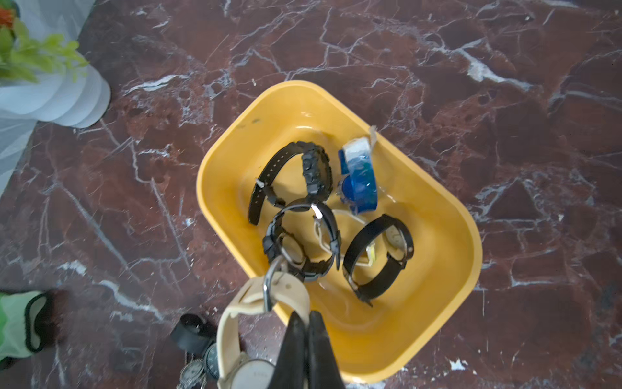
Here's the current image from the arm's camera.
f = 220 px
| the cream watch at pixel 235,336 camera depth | 9.7 cm |
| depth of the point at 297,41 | 31.3 cm |
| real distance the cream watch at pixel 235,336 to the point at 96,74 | 45.7 cm |
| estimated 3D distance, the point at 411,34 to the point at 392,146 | 18.6 cm |
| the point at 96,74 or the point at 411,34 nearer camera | the point at 411,34 |
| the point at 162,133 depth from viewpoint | 33.1 cm |
